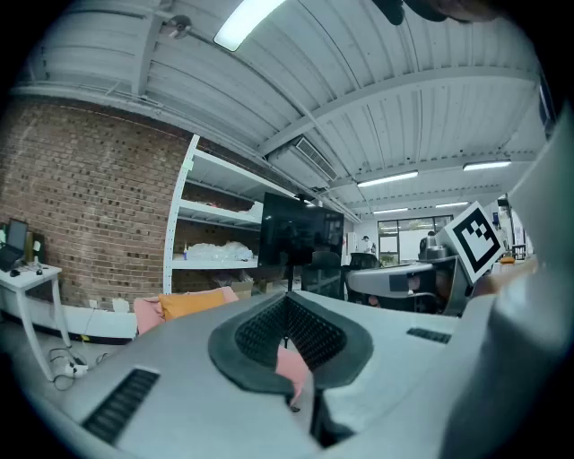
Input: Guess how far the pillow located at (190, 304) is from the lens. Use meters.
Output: The range from the camera to the pillow located at (190, 304) is 0.56 metres.
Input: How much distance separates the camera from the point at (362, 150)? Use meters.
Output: The distance from the camera to the point at (362, 150) comes out to 2.07 metres.
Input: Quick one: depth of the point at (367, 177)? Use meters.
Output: The point at (367, 177) sits 2.72 metres from the camera.
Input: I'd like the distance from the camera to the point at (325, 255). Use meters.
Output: The point at (325, 255) has a depth from the camera of 1.34 metres.
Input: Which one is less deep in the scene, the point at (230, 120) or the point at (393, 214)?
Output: Between the point at (230, 120) and the point at (393, 214), the lens is nearest to the point at (230, 120).
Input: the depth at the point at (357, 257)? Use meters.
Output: Relative to the camera, the point at (357, 257) sits at a depth of 1.31 metres.
